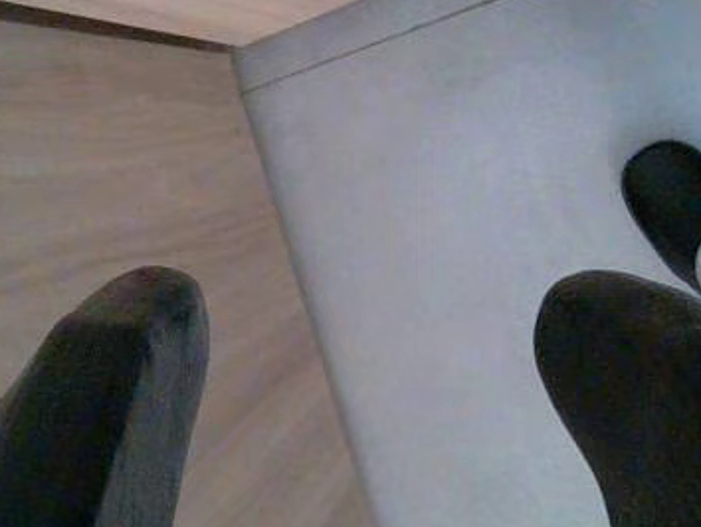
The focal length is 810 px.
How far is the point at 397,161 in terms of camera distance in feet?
2.29

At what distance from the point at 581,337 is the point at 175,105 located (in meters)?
0.54

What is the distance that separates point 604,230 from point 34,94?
44.5cm

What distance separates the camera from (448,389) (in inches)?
28.22

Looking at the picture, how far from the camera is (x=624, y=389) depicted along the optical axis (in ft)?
0.27

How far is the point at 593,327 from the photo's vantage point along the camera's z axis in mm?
90

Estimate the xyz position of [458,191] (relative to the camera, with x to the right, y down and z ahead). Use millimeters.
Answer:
(92, -61, 685)

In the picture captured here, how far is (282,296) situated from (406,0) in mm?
270

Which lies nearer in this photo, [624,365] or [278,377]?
[624,365]

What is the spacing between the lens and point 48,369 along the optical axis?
0.230ft

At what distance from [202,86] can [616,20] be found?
1.082 feet

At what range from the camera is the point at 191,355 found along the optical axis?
94 mm

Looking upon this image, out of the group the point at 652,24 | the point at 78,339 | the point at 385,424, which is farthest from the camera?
the point at 385,424

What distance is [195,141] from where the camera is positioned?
613mm

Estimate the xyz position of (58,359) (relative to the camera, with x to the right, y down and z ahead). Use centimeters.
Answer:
(-2.6, 0.9, 7.1)

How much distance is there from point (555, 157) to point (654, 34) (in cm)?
11.8

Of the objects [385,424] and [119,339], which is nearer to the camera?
[119,339]

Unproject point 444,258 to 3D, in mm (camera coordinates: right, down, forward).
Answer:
(81, -4, 700)

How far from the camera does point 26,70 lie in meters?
0.43

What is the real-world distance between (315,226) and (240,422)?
0.734 feet

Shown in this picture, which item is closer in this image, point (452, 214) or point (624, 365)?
point (624, 365)

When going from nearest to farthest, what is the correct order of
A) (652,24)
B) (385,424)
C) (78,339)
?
(78,339)
(652,24)
(385,424)

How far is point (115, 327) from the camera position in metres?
0.08
